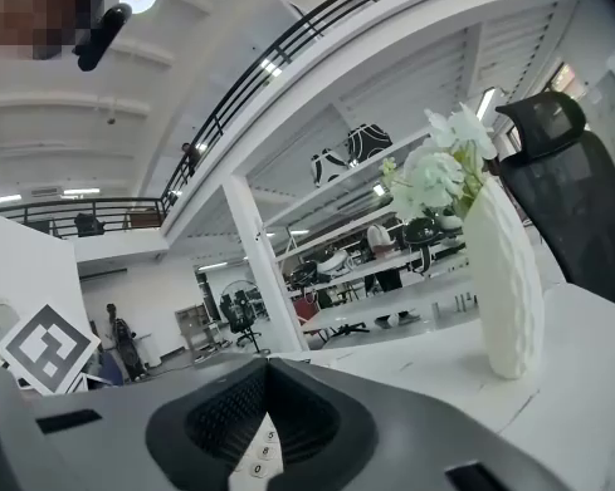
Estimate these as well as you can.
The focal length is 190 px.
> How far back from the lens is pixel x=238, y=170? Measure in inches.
84.8 in
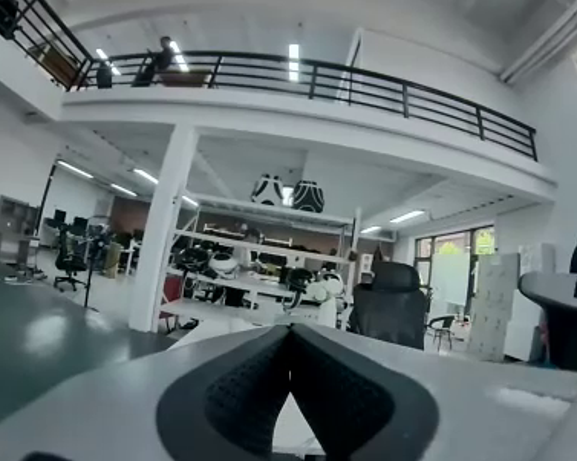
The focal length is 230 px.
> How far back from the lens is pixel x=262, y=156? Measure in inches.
139.2 in
